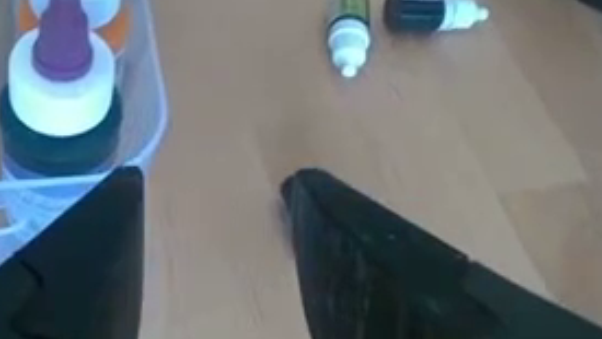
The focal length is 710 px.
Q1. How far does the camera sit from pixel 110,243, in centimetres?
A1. 8 cm

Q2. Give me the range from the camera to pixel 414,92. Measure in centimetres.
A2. 33 cm

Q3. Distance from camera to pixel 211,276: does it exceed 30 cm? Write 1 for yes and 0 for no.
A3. 0

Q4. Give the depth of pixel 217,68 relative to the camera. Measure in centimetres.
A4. 31 cm

